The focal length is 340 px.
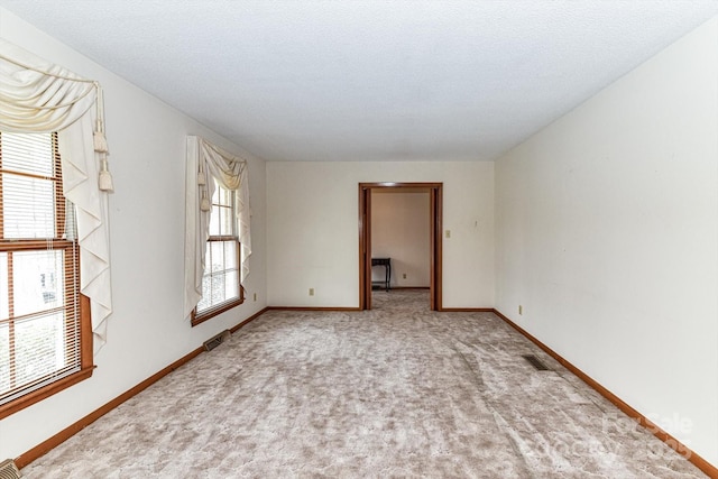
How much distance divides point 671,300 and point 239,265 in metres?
4.15

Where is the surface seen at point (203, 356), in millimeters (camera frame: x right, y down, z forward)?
(-1551, 1165, 3430)

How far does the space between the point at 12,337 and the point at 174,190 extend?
5.37 feet

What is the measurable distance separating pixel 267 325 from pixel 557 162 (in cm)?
391

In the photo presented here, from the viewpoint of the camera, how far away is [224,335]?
3.94 m

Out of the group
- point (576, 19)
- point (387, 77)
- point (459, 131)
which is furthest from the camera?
point (459, 131)

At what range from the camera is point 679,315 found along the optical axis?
1.94m

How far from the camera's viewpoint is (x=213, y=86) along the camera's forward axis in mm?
2607

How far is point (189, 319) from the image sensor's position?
130 inches

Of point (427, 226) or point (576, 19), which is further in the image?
point (427, 226)

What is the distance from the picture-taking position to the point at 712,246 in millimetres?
1741

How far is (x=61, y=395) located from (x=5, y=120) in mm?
1525

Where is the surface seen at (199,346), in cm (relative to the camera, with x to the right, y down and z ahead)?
(-162, 108, 349)

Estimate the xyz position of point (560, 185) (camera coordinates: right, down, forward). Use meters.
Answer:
(1.93, -0.52, 3.29)

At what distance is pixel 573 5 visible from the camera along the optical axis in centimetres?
165

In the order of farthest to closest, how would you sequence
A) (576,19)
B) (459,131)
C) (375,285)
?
(375,285) → (459,131) → (576,19)

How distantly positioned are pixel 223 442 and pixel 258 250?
3.36 m

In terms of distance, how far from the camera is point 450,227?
5371 mm

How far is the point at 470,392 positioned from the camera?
8.70 feet

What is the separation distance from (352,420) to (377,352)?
51.9 inches

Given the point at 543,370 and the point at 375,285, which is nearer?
the point at 543,370

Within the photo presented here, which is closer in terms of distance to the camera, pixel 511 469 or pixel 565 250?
pixel 511 469

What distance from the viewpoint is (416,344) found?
3.80 metres
